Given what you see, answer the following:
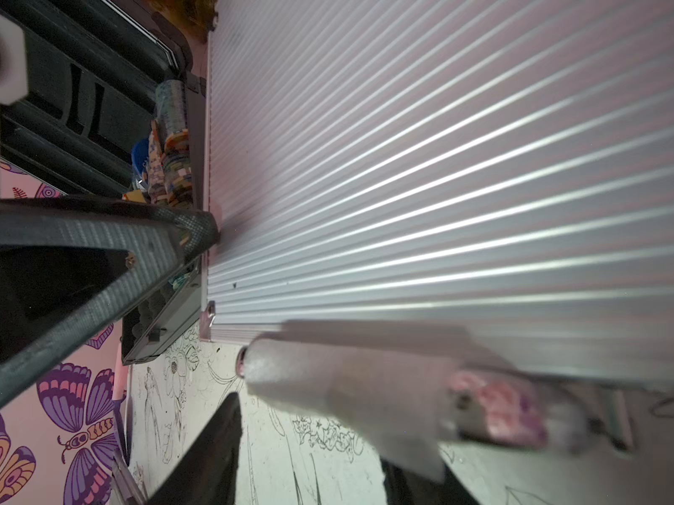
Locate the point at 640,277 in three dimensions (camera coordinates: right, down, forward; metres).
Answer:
(0.040, 0.003, 0.042)

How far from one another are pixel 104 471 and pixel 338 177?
34.17 inches

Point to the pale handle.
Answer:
[349,384]

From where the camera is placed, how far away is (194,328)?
0.322m

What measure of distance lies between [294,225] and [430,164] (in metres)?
0.051

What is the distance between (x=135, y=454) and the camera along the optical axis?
471 millimetres

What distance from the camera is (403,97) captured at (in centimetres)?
7.2

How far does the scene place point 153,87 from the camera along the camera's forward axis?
321 mm

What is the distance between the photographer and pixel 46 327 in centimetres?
8.5

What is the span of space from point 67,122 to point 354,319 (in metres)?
0.515

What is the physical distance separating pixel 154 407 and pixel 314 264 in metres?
0.480

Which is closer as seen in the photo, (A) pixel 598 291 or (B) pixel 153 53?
(A) pixel 598 291

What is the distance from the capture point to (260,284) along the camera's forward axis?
0.114 meters

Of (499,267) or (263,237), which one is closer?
(499,267)

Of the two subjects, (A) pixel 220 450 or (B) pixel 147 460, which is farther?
(B) pixel 147 460

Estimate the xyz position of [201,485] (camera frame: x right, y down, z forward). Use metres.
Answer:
(-0.030, 0.047, 0.060)

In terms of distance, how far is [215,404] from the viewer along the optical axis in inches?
10.57

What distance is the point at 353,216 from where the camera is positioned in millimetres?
80
